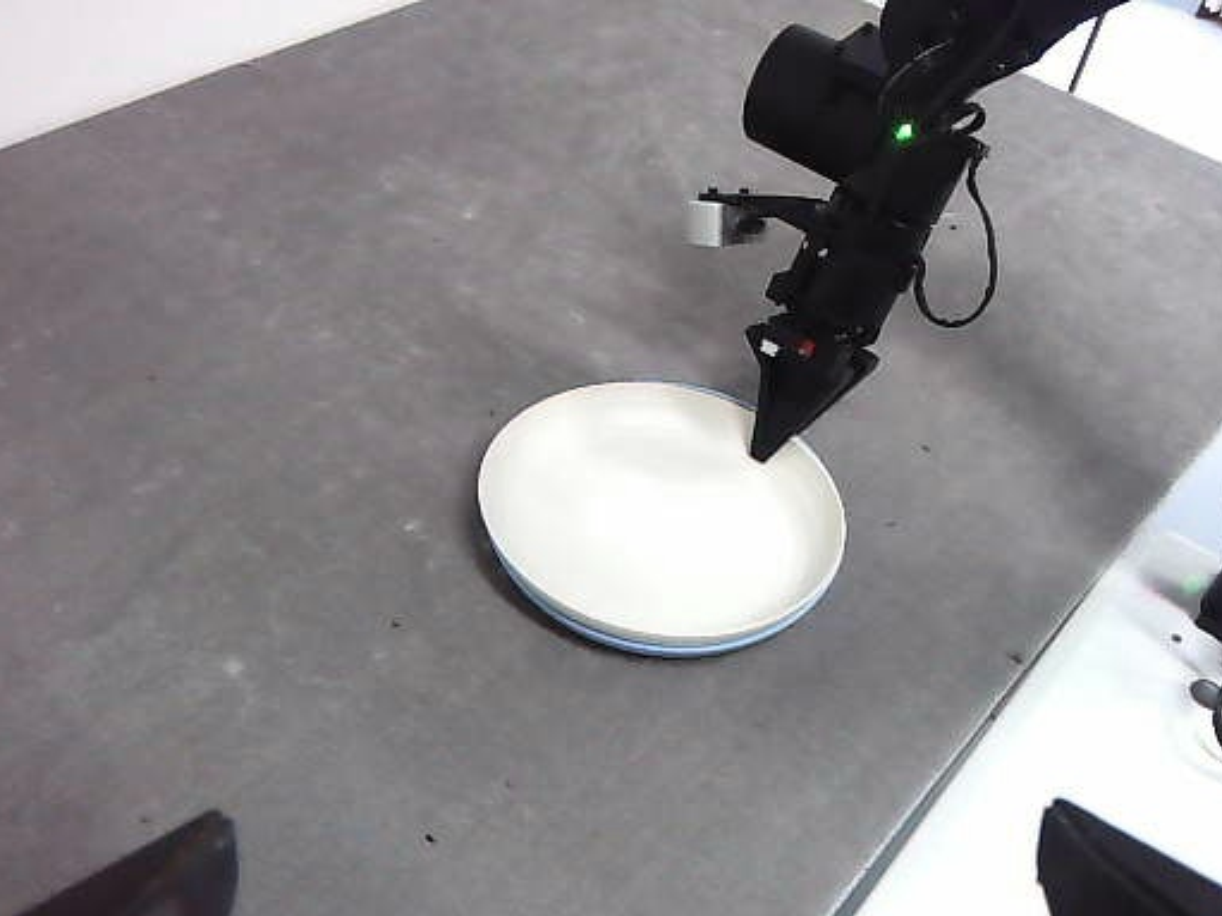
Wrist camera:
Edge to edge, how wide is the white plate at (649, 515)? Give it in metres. 0.202 metres
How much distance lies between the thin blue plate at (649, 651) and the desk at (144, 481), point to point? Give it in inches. 11.7 inches
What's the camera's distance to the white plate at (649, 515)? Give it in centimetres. 61.3 centimetres
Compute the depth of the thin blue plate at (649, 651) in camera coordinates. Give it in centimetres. 55.7 centimetres
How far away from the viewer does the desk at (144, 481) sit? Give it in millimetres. 604 millimetres
